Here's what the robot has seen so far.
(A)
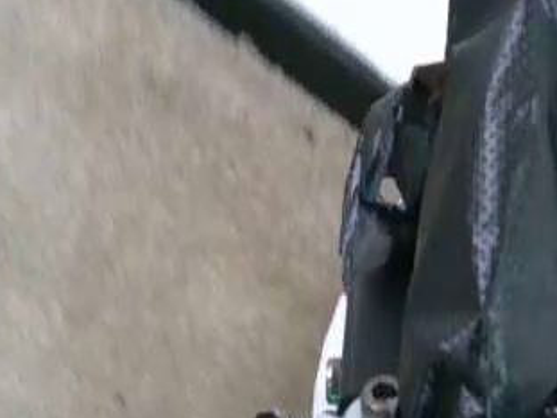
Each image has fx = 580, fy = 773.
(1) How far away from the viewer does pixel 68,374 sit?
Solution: Pixel 68,374 sits about 360 mm away.
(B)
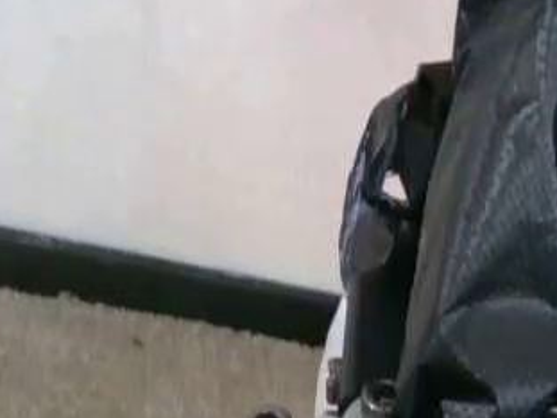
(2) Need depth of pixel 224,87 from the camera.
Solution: It's roughly 485 mm from the lens.
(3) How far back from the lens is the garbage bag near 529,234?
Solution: Maybe 86 mm.
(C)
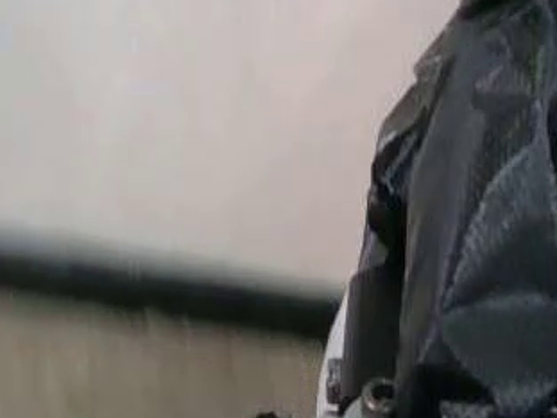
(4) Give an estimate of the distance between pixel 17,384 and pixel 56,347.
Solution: Looks like 39 mm.
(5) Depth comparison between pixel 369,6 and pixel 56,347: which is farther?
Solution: Pixel 56,347 is further away.
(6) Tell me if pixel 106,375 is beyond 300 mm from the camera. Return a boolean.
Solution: True
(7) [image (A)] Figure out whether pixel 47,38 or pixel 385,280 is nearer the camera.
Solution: Pixel 385,280 sits closer.
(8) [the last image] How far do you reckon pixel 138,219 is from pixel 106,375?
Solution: The distance is about 107 mm.
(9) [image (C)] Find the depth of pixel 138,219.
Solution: About 515 mm.
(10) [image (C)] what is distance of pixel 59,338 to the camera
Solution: Pixel 59,338 sits about 557 mm away.
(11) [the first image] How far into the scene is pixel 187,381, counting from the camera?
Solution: Roughly 375 mm from the viewpoint.
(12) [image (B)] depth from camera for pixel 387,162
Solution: I'd say 140 mm.
